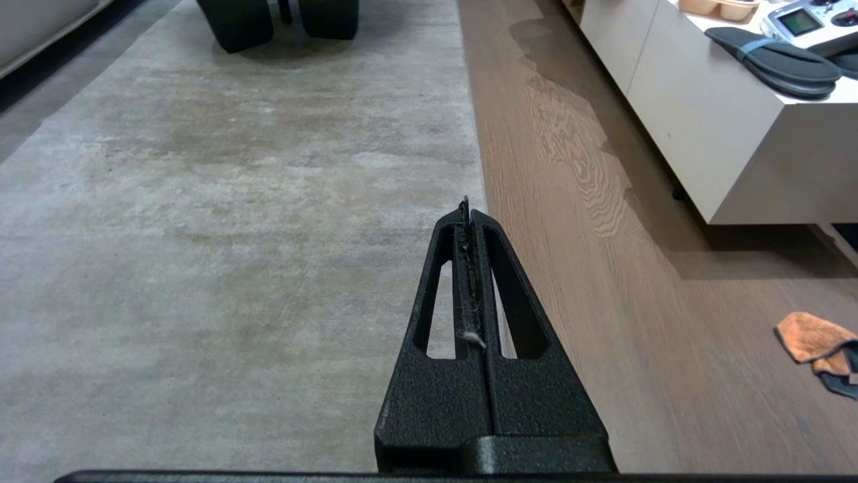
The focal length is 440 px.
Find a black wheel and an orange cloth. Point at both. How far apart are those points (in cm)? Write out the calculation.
Black wheel: at (242, 27), depth ≈ 173.2 cm
Orange cloth: at (814, 337), depth ≈ 86.0 cm
Offset across the image ≈ 185.6 cm
Depth offset = 173.2 - 86.0 = 87.2 cm
Total distance = sqrt(offset across the image^2 + depth offset^2) = sqrt(185.6^2 + 87.2^2) = 205.1 cm
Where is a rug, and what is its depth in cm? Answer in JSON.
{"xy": [230, 188], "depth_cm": 119.4}
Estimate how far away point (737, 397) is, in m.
0.804
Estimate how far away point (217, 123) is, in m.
1.416
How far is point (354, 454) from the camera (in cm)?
73.5
